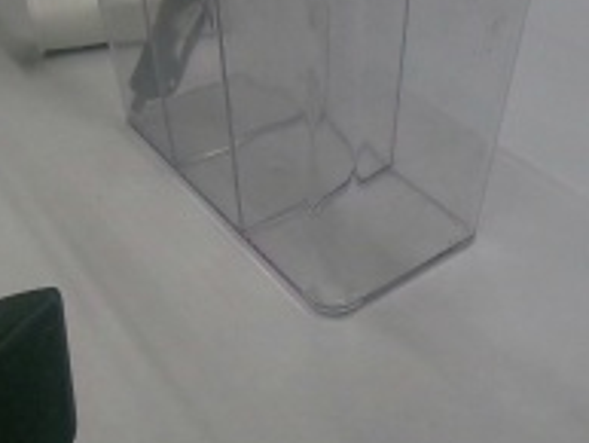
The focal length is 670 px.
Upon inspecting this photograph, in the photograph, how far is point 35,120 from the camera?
0.826 ft

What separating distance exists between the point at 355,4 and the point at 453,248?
0.314ft

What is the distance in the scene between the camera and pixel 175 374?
164mm

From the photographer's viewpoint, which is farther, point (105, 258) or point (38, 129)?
point (38, 129)

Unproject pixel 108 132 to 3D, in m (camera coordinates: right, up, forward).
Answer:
(-0.068, 0.032, 0.246)

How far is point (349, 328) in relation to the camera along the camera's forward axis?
6.90 inches

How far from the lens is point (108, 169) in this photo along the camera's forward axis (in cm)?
22.9

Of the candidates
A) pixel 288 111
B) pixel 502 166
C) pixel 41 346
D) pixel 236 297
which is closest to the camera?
pixel 41 346

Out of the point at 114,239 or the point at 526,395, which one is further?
the point at 114,239

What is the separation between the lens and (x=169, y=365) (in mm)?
166

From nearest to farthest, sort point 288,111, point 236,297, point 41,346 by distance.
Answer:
1. point 41,346
2. point 288,111
3. point 236,297

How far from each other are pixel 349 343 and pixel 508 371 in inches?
1.60

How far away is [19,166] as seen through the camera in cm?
23.0

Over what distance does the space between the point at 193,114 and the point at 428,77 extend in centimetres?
7.4

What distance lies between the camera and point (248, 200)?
0.184 m

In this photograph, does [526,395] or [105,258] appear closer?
[526,395]

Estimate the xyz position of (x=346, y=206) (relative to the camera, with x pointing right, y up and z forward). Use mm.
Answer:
(12, 3, 157)

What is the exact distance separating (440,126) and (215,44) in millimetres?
57

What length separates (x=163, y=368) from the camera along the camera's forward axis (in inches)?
6.51

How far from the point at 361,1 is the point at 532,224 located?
0.113 meters

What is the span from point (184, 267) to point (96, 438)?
5.8cm

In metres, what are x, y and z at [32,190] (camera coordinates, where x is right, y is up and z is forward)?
(-0.085, 0.010, 0.220)

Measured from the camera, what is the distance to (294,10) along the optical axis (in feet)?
0.416
